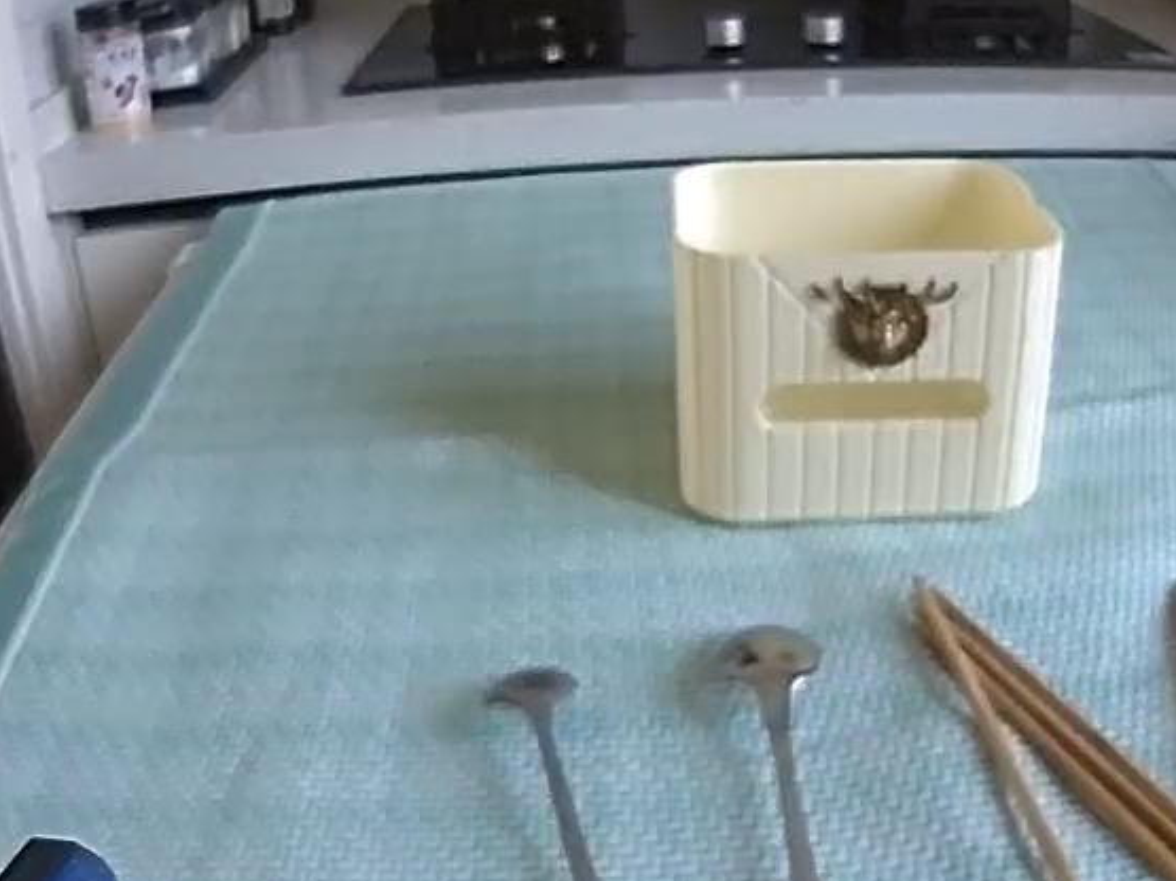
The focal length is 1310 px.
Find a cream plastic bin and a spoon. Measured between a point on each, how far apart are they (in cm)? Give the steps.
Cream plastic bin: at (857, 310), depth ≈ 51.1 cm
Spoon: at (774, 663), depth ≈ 47.9 cm
Offset across the image ≈ 14.0 cm
Depth offset = 51.1 - 47.9 = 3.2 cm
Straight-line distance = √(offset across the image² + depth offset²) = √(14.0² + 3.2²) = 14.4 cm
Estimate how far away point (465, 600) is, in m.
0.525
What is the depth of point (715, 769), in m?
0.434
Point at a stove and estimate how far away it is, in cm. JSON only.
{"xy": [914, 13], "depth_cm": 116.6}
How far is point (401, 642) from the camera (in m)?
0.504
